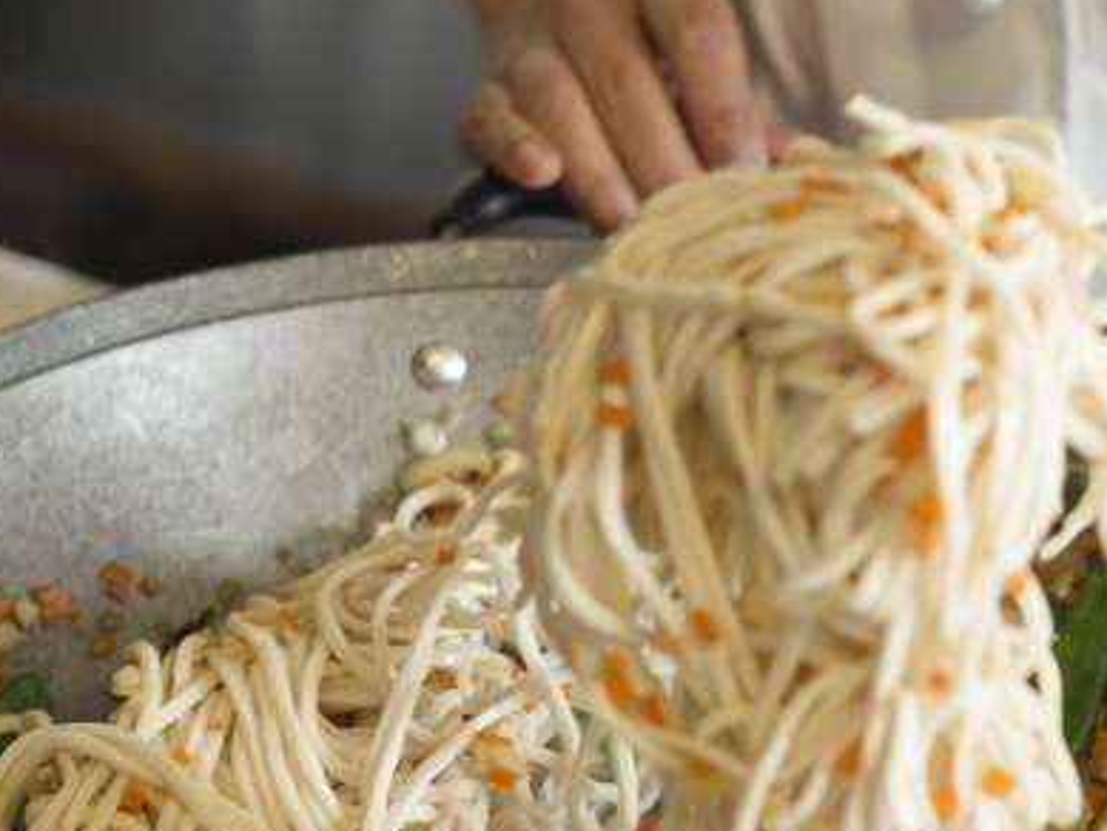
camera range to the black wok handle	107cm
